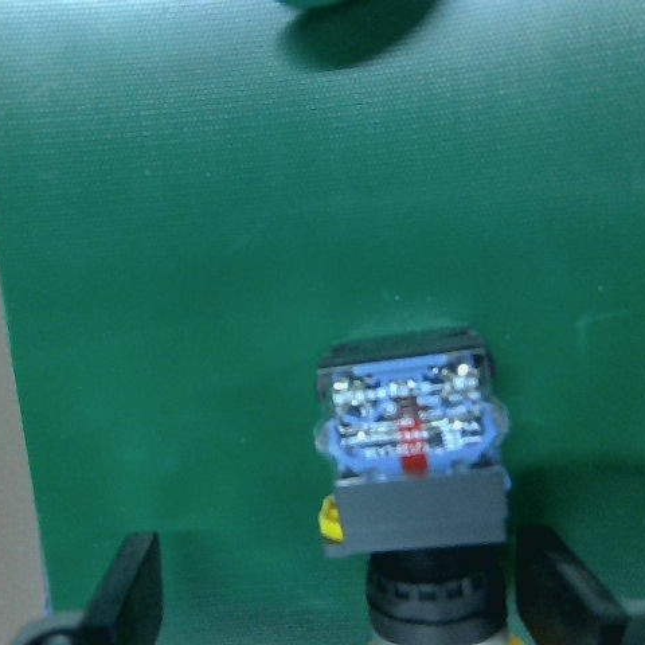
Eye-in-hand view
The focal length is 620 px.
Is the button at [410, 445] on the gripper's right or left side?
I'm going with right.

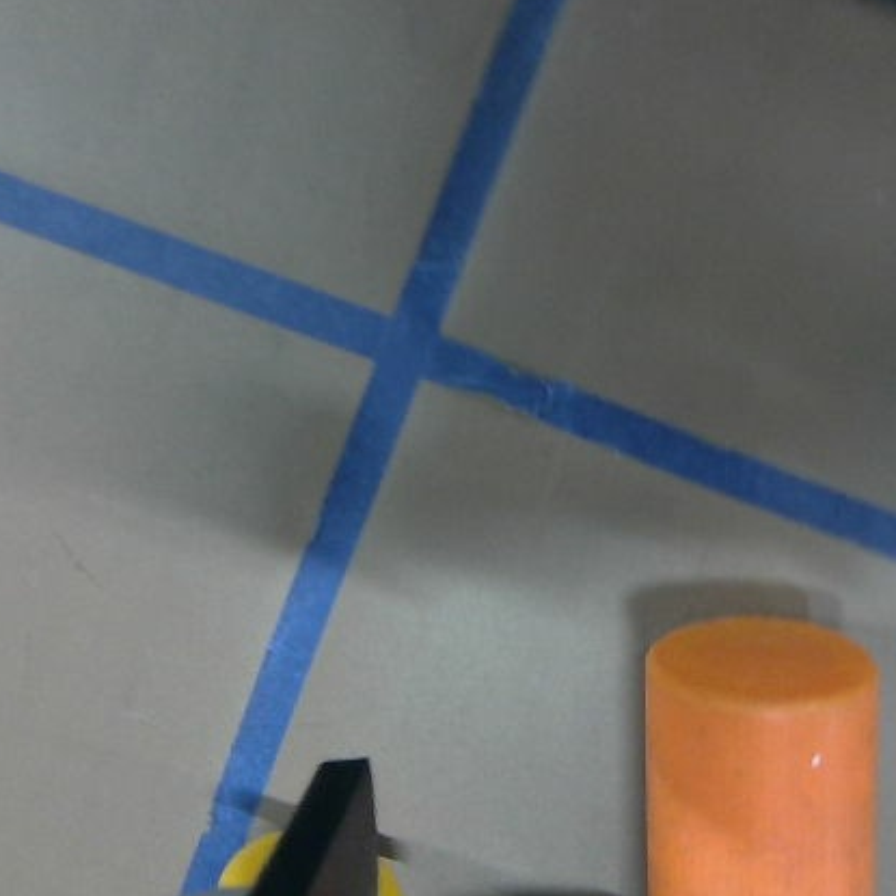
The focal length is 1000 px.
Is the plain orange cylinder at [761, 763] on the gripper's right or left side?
I'm going with right.

